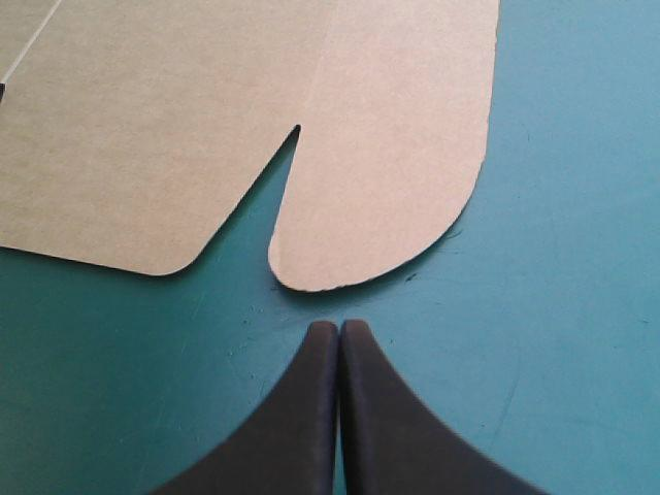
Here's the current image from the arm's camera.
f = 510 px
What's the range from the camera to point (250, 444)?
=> 70 millimetres
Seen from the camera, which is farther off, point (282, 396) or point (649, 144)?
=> point (649, 144)
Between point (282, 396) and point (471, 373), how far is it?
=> 145 millimetres
